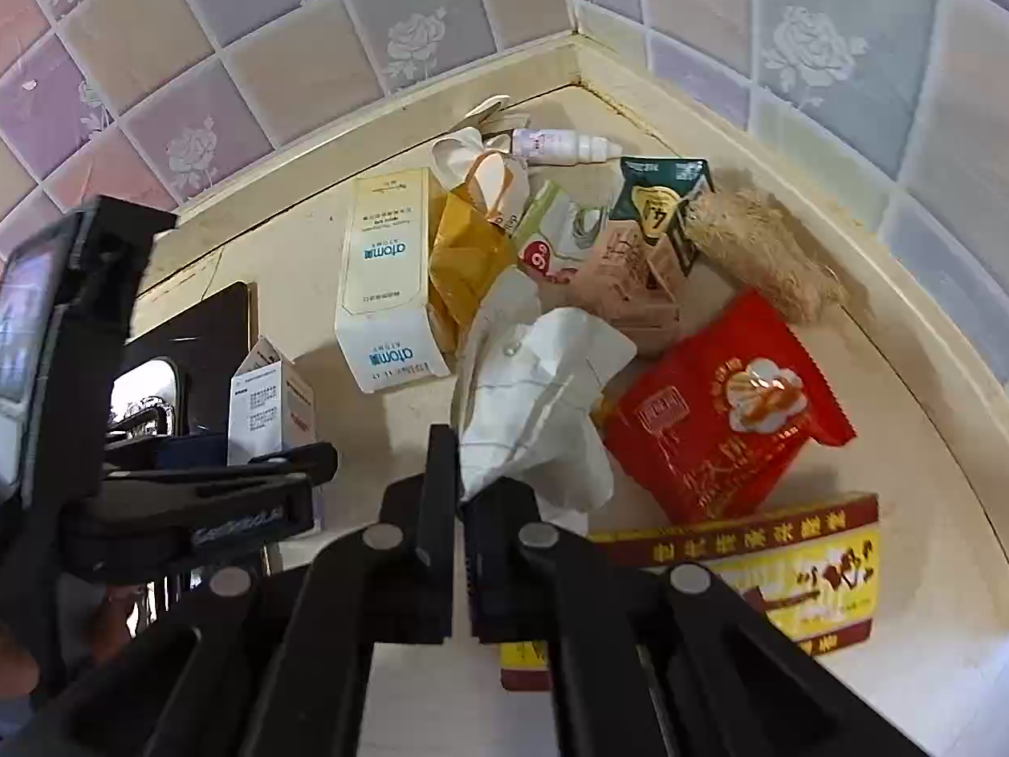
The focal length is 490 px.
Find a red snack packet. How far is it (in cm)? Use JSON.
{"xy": [718, 423], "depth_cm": 17.8}
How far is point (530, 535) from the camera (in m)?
0.081
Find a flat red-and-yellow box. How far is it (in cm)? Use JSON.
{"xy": [774, 561], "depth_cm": 12.1}
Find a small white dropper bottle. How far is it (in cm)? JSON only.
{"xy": [562, 145], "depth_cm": 30.4}
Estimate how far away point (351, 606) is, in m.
0.062
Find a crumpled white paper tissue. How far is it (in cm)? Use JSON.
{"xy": [534, 398], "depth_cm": 11.0}
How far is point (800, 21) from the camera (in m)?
0.151
